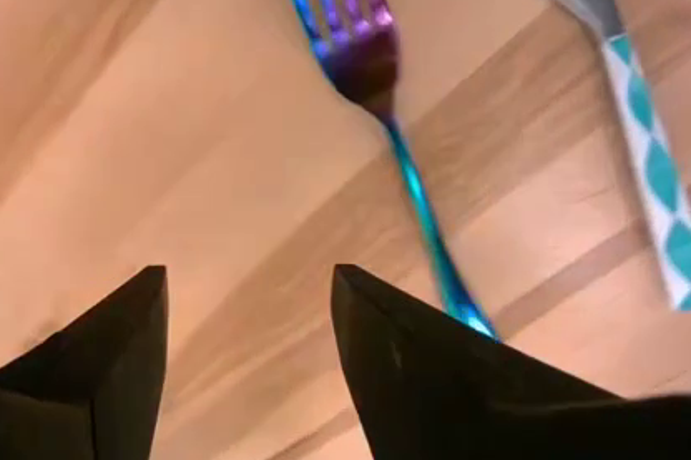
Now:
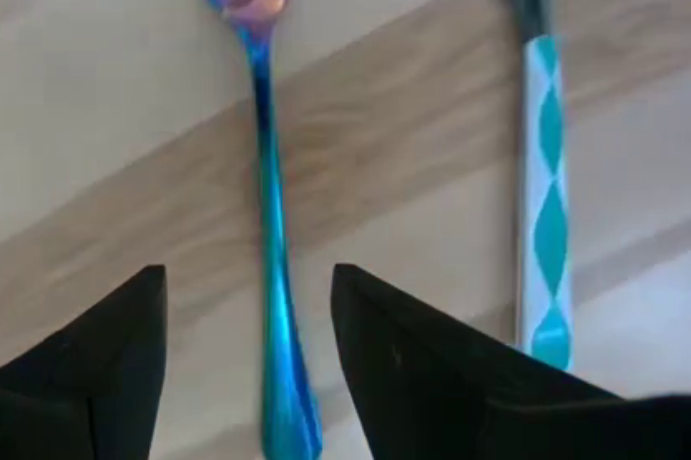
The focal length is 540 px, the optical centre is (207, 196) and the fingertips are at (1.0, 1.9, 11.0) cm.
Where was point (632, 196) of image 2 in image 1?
out of view
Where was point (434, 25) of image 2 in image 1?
[523, 50]
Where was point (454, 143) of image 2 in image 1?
[559, 125]
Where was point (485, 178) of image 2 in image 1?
[591, 142]
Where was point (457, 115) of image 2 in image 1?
[556, 105]
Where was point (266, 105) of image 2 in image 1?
[400, 145]
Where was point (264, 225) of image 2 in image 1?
[418, 223]
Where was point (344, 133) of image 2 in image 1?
[469, 145]
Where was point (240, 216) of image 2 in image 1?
[400, 222]
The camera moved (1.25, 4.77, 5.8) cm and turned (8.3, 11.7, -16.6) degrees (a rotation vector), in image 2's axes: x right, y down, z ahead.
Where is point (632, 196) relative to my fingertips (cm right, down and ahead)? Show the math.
In image 1: out of view, so can't triangulate
Depth ≈ 15.2 cm
Right of the camera = (x − centre x) × depth / focal length = (632 − 207) × 15.2 / 540 = 12.0 cm
Down from the camera = (y − centre y) × depth / focal length = (196 − 196) × 15.2 / 540 = 0.0 cm
Offset = (right, down, depth) − fingertips = (12.0, 0.0, 15.2) − (1.0, 1.9, 11.0) = (11.0, -1.9, 4.2) cm
Between the fingers? no
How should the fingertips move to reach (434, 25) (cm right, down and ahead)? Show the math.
In image 1: (523, 50)
Lens distortion: small
Corrected for the turn = (523, 50) rotated by (-8.3, -11.7, 16.6) degrees = (401, 210)
Parallax in y = 210 − 25 = 185 px
Pixels from centre = 210 − 196 = 14 px
Depth = (focal length × move down − pixels from centre × move ahead) / parallax = (540 × 4.77 − 14 × 5.8) / 185 = (2575.8 − 81.2) / 185 = 2494.6 / 185 = 13.5 cm
Right of the camera = (x − centre x) × depth / focal length = (434 − 207) × 13.5 / 540 = 5.7 cm
Down from the camera = (y − centre y) × depth / focal length = (25 − 196) × 13.5 / 540 = -4.3 cm
Offset = (right, down, depth) − fingertips = (5.7, -4.3, 13.5) − (1.0, 1.9, 11.0) = (4.7, -6.2, 2.5) cm
Between the fingers? no
